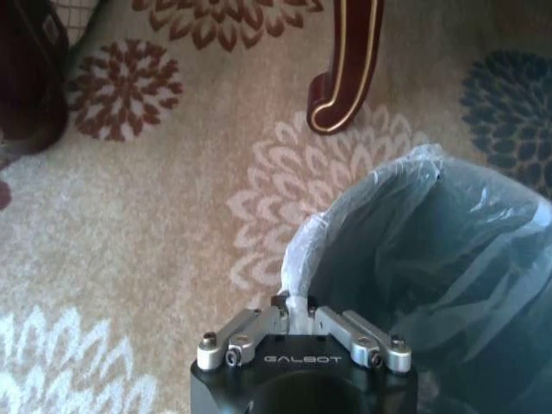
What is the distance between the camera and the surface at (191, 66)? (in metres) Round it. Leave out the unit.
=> 0.71
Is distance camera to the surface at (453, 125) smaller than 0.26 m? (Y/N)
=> N
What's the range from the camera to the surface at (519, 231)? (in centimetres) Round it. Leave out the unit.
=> 20
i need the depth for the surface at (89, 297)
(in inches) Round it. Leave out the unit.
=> 18
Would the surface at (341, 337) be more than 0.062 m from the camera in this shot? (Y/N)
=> Y
